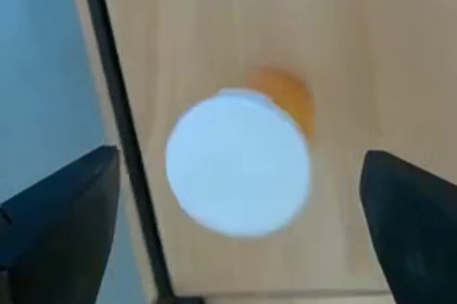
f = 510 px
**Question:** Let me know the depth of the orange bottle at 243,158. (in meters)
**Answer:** 0.151 m.

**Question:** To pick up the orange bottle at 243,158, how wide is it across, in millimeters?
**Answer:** 43 mm.

